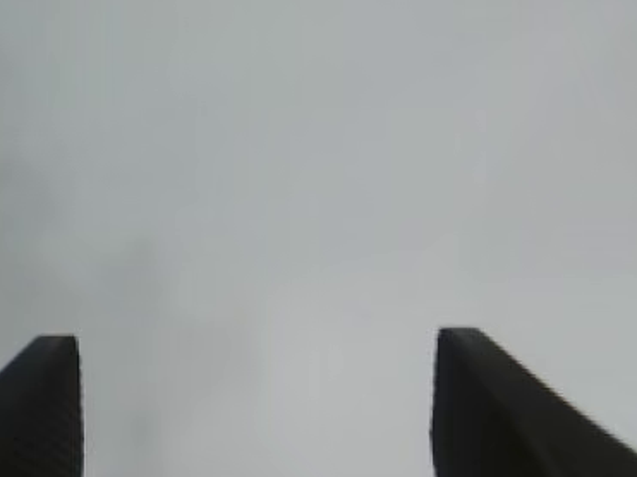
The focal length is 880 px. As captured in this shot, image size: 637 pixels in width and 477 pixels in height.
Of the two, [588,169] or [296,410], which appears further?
[588,169]

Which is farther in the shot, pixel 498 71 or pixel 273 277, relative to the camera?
pixel 498 71

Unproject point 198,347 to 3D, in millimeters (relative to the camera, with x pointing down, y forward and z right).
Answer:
(44, 357, -49)

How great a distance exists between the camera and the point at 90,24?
48.1 centimetres

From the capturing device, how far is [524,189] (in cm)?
40.6

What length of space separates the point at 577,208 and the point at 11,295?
0.25m

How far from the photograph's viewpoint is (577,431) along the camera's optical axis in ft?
0.31

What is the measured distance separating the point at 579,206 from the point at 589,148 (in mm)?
36

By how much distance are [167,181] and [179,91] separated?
0.06 metres

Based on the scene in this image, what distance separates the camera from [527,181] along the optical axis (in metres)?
0.41

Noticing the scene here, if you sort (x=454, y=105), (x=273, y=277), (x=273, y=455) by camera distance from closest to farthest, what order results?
(x=273, y=455) → (x=273, y=277) → (x=454, y=105)

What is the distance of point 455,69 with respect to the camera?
456mm

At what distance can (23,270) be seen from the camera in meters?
0.38

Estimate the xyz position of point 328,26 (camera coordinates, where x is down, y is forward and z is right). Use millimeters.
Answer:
(-116, 478, 6)

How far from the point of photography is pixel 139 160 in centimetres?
41.9

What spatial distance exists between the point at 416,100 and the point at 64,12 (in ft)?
0.68

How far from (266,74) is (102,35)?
10.0cm

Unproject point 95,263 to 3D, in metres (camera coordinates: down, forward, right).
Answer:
(0.011, 0.382, -0.098)

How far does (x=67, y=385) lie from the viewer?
0.361 ft

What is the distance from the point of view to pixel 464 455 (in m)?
0.11

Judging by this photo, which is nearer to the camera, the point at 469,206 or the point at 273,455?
the point at 273,455

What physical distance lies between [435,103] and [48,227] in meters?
0.20

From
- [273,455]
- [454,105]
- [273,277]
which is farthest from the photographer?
[454,105]
